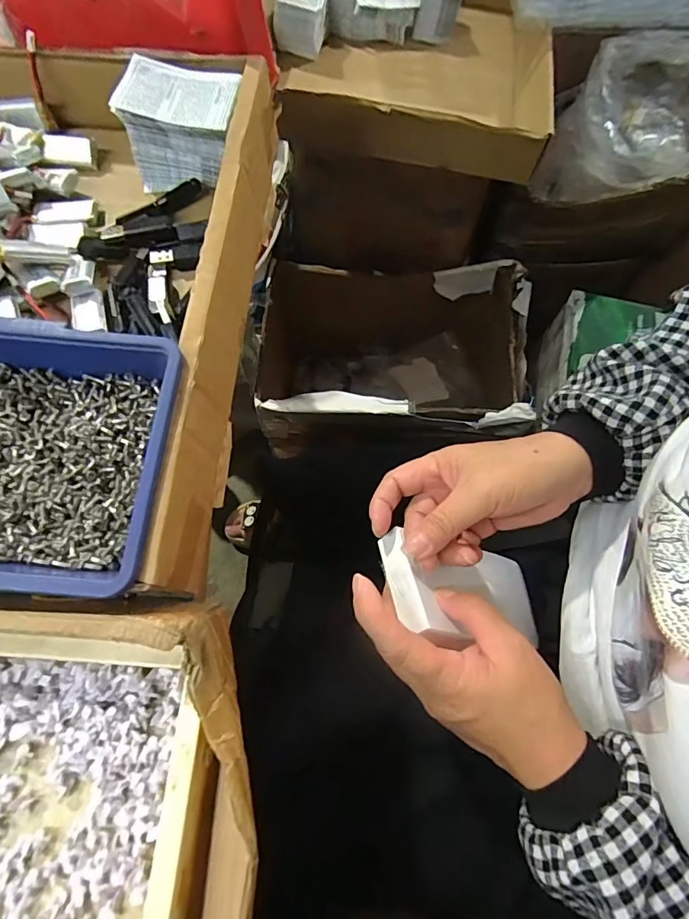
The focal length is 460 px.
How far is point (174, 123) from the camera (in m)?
0.289
